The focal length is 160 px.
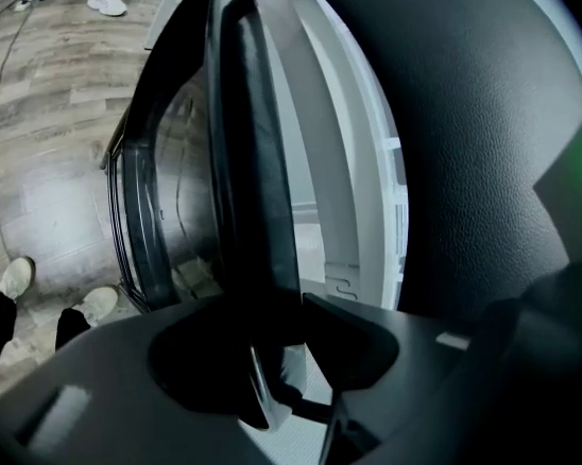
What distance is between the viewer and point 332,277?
0.661 feet

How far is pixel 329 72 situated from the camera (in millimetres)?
97

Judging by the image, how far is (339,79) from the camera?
3.85 inches

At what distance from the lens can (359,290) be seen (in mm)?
172

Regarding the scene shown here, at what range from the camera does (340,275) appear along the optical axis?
0.189m

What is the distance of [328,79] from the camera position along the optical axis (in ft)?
0.331

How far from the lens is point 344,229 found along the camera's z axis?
0.531 ft

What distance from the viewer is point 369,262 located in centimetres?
15.1
